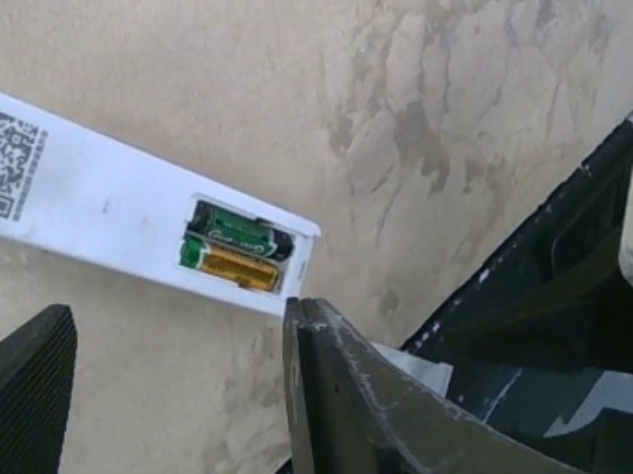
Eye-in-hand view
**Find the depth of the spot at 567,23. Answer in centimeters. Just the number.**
44.2

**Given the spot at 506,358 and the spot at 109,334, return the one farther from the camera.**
spot at 506,358

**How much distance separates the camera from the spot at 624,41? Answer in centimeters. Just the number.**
49.5

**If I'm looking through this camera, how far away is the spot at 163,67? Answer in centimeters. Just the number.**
25.2

